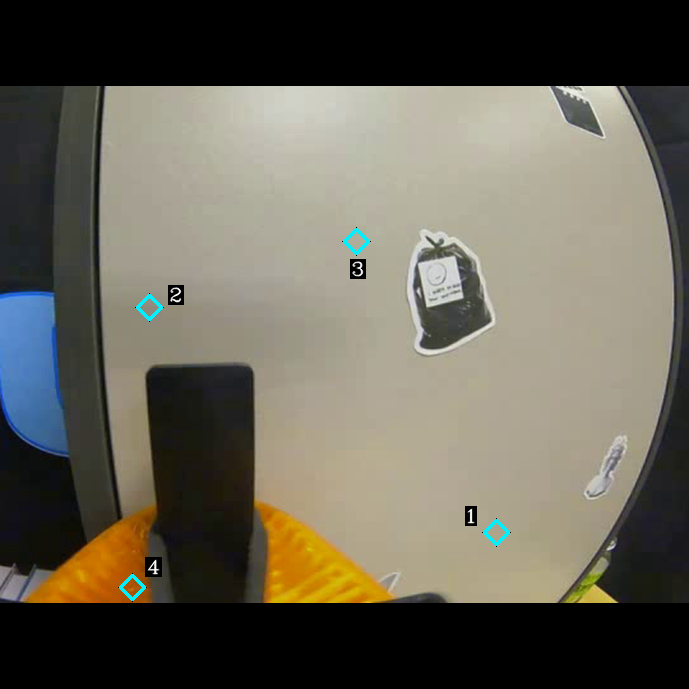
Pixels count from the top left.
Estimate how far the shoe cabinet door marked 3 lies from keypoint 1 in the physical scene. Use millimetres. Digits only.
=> 191
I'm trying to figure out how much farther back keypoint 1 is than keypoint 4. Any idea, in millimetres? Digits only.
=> 126
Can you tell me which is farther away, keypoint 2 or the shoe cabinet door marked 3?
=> shoe cabinet door marked 3
